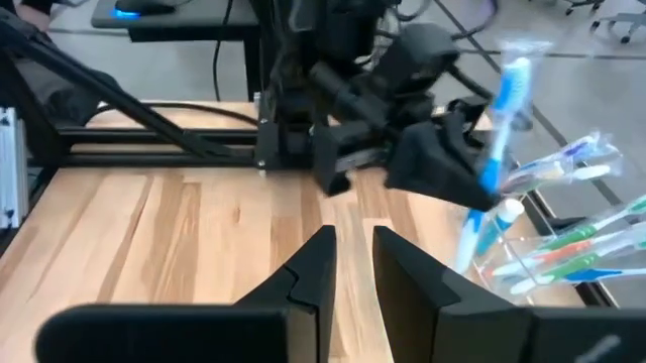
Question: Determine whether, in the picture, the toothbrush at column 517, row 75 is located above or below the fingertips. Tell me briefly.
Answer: The toothbrush at column 517, row 75 appears above the fingertips in the picture.

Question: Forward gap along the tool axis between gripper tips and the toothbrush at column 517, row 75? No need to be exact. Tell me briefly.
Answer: About 4 inches.

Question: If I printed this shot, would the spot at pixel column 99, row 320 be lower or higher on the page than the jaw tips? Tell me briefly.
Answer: The spot at pixel column 99, row 320 is lower in the shot.

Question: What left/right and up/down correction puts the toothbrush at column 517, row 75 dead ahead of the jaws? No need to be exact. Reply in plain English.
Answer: 4 inches right and 2 inches up to line up with the toothbrush at column 517, row 75.

